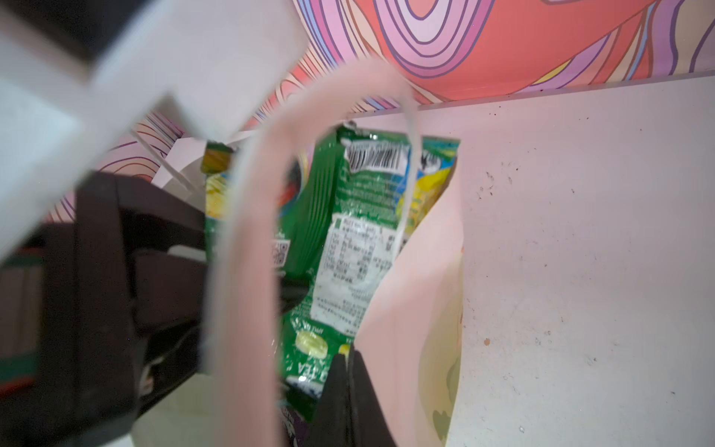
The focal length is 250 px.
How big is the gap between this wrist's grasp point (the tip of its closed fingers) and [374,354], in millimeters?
41

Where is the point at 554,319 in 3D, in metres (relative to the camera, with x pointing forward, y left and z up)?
(0.289, -0.243, -0.103)

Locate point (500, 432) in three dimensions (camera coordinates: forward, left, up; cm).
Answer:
(26.0, -16.2, -20.2)

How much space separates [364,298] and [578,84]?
22.21 inches

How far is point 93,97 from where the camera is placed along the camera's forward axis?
0.146 ft

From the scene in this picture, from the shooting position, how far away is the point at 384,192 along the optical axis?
0.13 metres

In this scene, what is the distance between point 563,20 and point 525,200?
26.1cm

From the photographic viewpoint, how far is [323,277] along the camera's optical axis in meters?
0.14

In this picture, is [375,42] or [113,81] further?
[375,42]

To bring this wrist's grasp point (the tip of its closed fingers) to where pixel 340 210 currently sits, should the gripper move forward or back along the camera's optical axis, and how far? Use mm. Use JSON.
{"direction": "forward", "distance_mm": 40}

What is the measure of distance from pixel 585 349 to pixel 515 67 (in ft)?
1.38

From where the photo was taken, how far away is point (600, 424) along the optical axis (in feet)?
0.80

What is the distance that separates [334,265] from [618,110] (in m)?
0.52

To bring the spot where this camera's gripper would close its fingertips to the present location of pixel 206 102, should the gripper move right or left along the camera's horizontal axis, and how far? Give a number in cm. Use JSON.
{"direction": "left", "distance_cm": 3.1}

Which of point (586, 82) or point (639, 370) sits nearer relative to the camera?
point (639, 370)

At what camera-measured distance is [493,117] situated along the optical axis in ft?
1.46

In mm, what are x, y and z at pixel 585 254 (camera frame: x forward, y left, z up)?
(309, -298, -37)

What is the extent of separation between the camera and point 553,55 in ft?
1.35

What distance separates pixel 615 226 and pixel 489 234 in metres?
0.14

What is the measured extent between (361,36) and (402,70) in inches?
3.83

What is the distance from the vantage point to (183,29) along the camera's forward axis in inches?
1.83

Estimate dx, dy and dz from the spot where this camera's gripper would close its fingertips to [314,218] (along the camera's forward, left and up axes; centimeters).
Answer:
(4.3, 1.7, 5.3)

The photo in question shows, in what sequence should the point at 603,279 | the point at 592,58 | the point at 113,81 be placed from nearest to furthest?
the point at 113,81, the point at 603,279, the point at 592,58

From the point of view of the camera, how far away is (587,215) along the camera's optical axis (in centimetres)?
32.9

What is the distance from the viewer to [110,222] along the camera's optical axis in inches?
3.21

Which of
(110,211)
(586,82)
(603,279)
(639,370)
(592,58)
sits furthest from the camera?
(586,82)

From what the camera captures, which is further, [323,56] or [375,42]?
[323,56]
